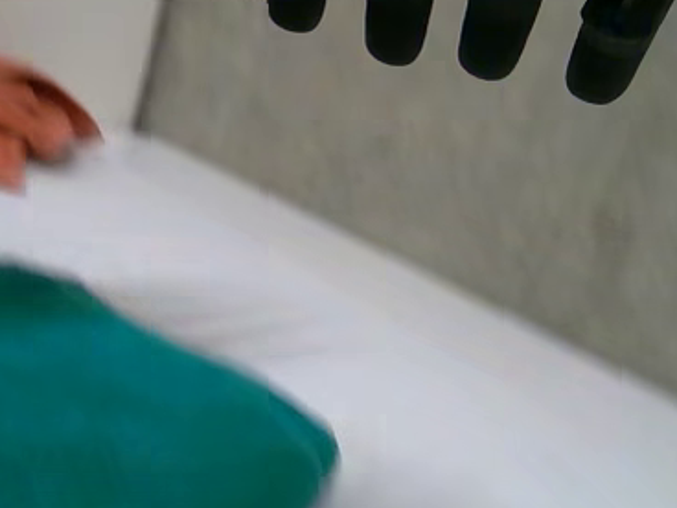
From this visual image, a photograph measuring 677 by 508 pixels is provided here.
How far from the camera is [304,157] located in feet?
2.67

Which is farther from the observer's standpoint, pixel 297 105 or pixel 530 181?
pixel 297 105

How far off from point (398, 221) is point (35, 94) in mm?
367

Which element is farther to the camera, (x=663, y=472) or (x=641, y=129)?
(x=641, y=129)

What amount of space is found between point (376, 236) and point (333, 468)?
471 millimetres

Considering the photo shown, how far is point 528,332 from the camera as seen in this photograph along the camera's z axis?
2.161 ft

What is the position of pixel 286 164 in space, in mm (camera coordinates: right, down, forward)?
(-60, -99, 827)

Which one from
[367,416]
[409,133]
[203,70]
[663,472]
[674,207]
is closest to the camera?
[367,416]

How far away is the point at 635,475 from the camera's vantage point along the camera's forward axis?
0.42 m

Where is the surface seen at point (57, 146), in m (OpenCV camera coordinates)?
(-0.235, -0.091, 0.595)

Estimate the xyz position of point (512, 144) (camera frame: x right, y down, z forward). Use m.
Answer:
(0.155, -0.097, 0.685)

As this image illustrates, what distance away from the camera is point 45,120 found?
0.61 meters

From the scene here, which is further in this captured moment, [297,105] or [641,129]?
[297,105]

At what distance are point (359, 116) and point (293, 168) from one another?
99mm

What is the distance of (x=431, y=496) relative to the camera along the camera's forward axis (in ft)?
1.06

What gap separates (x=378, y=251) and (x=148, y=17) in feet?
1.41

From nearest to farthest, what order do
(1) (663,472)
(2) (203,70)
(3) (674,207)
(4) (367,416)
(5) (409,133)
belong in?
(4) (367,416) → (1) (663,472) → (3) (674,207) → (5) (409,133) → (2) (203,70)

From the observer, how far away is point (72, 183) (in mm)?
599

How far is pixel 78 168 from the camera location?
2.136 ft

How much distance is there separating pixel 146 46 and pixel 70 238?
51.0cm

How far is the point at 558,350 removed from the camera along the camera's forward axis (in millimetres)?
631

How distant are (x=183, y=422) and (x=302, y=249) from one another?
1.250 ft

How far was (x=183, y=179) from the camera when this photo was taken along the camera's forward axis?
0.76 metres
